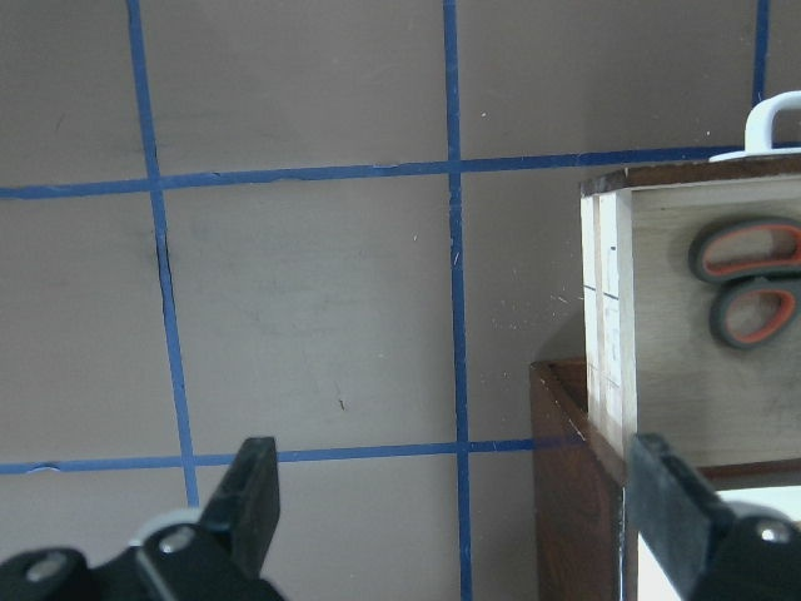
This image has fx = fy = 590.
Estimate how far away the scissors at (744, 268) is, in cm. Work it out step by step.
Real size ≈ 7.8 cm
Edge pixels: (744, 220), (744, 348)
Size in the image = 348 − 220 = 128 px
Depth = focal length × real size / size in the image = 590 × 7.8 / 128 = 36.0 cm
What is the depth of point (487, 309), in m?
0.486
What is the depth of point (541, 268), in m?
0.480
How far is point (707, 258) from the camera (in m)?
0.356
